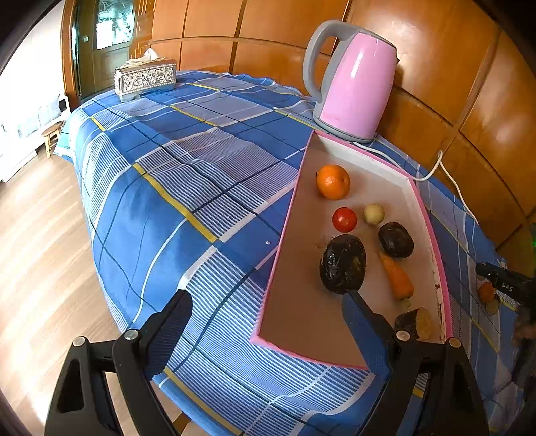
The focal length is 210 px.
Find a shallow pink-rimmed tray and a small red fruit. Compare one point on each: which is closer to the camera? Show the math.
Shallow pink-rimmed tray: pixel (300, 321), depth ≈ 14.2 cm
Small red fruit: pixel (345, 218), depth ≈ 18.8 cm
Depths: 14.2 < 18.8
Closer to the camera: shallow pink-rimmed tray
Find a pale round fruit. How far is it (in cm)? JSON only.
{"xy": [375, 212], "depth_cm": 20.6}
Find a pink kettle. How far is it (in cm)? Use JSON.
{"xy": [352, 96], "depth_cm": 29.6}
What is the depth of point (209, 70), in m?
0.638
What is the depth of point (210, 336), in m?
0.156
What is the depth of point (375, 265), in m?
0.185
